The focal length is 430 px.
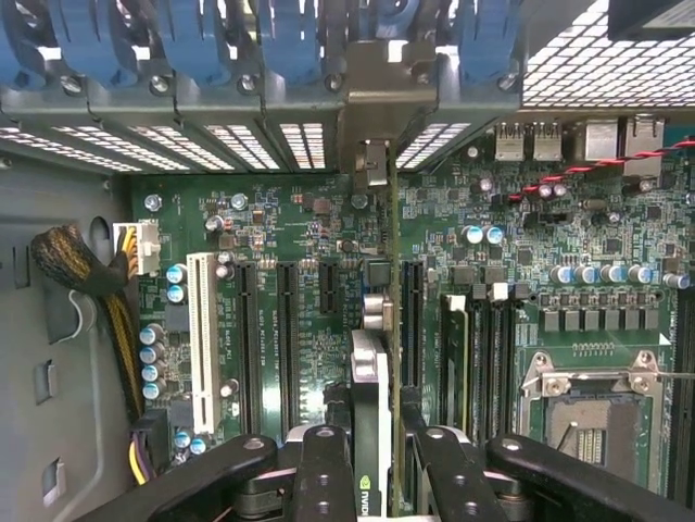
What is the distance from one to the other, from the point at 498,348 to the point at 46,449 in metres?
0.199

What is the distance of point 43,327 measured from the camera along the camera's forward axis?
154mm

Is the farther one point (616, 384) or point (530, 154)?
point (616, 384)

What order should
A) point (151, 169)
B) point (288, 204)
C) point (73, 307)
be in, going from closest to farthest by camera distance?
point (73, 307), point (151, 169), point (288, 204)

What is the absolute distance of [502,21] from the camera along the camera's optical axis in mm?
86

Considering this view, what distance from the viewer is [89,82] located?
0.319ft

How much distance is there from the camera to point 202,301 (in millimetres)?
200

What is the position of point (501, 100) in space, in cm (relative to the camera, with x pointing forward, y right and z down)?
(10.2, 3.7, -4.0)

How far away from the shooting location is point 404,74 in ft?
0.322

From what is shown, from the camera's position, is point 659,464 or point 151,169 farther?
point 659,464

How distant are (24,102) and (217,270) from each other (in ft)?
0.363

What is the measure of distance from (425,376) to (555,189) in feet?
0.363

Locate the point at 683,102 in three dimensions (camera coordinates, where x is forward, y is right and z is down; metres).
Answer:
(0.170, 0.136, -0.066)

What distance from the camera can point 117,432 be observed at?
202 millimetres

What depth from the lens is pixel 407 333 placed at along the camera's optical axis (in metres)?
0.212

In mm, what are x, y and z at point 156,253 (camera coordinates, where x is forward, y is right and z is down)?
(202, -90, -6)

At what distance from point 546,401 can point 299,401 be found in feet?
0.420

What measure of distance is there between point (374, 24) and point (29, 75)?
7.6 cm

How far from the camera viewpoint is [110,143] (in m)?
0.134

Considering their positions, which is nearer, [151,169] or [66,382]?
[66,382]

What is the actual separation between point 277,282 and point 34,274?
9.8cm

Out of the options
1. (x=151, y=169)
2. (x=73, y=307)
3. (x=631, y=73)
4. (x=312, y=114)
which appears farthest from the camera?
(x=151, y=169)

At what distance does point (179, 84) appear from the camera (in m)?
0.098
